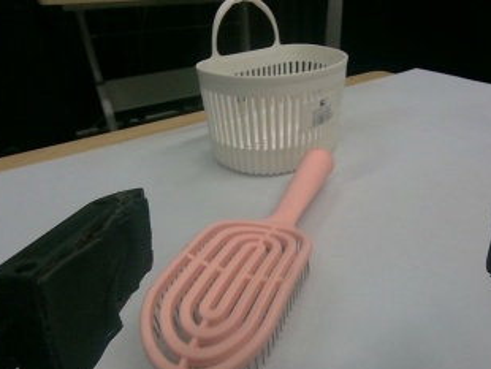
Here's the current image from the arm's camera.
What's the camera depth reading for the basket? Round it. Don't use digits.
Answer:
Thirty centimetres.
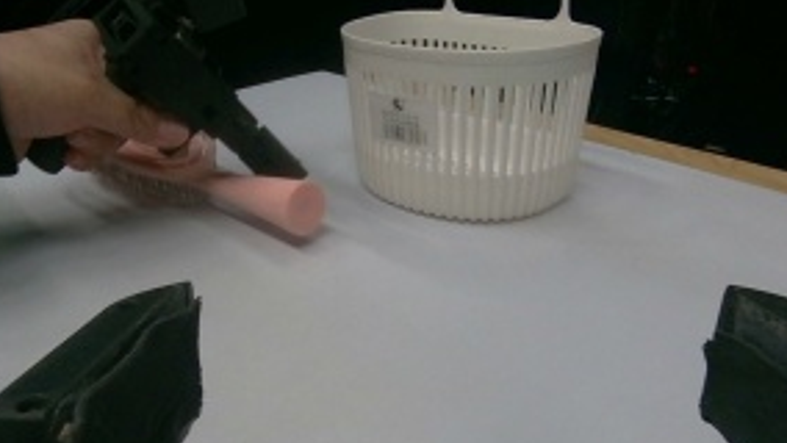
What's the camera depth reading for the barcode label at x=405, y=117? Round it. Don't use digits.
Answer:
Thirty-four centimetres.
